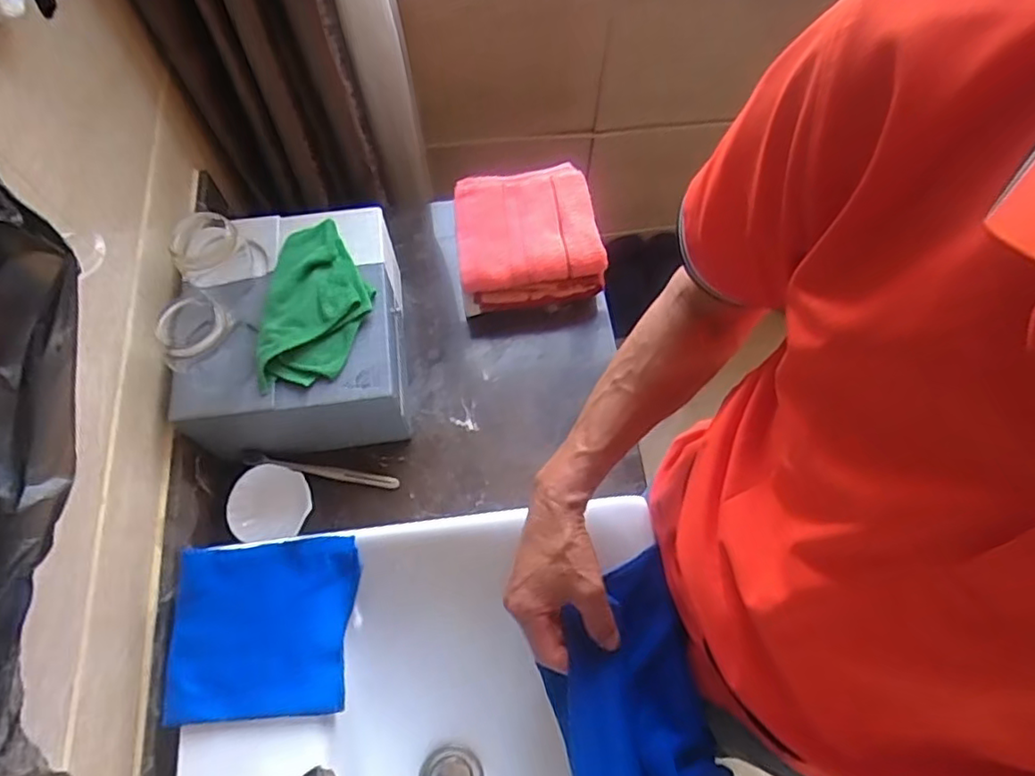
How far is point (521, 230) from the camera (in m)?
0.789
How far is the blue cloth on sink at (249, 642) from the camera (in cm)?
55.4
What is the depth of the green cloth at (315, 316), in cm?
67.9
